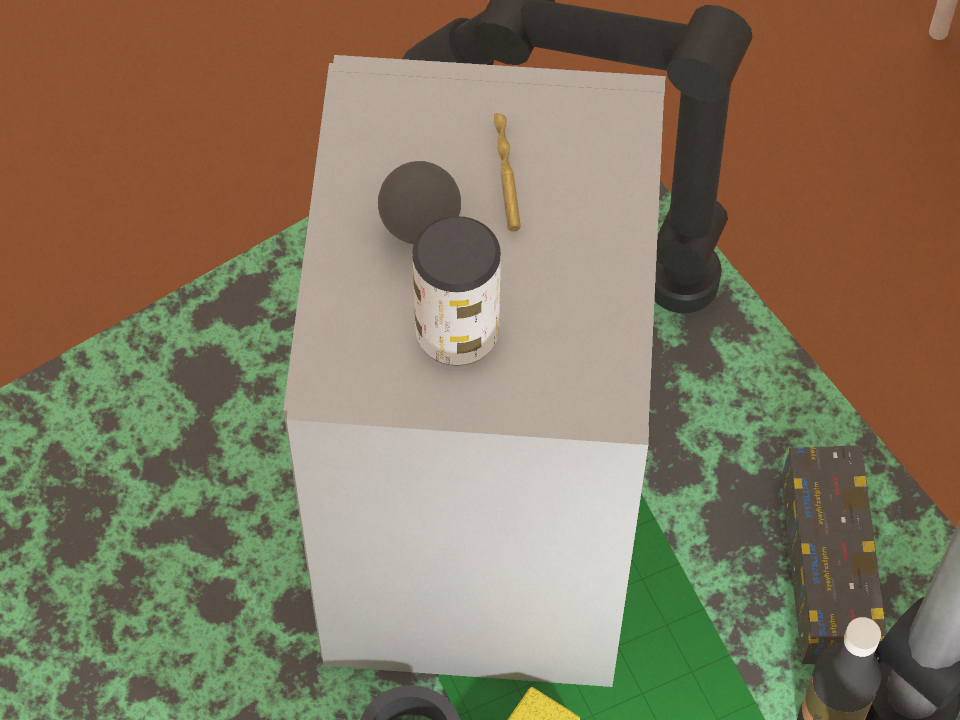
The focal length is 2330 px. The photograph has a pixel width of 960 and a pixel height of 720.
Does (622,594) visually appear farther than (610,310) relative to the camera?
Yes

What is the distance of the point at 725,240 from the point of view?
3.28 meters

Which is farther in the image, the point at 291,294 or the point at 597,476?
the point at 291,294

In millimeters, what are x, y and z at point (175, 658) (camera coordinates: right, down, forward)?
(-296, 290, 2261)

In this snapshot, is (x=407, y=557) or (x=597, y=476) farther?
(x=407, y=557)

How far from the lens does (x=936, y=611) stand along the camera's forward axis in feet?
6.57

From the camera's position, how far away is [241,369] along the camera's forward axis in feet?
7.92

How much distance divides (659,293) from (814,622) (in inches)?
16.15

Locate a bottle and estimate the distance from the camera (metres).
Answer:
[845, 676], 2.074 metres

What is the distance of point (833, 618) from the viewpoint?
7.244ft

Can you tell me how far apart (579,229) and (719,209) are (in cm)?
51.2

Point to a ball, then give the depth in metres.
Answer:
(417, 198), 1.824 metres

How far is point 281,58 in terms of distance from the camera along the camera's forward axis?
3426 millimetres

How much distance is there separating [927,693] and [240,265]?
2.815ft

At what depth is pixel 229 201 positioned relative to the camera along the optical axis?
3305mm

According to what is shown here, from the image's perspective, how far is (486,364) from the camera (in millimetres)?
1825

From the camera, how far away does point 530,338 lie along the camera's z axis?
6.025ft

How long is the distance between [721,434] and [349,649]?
45.3cm

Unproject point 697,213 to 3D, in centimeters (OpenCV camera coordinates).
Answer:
(21.6, -14.5, 230.6)
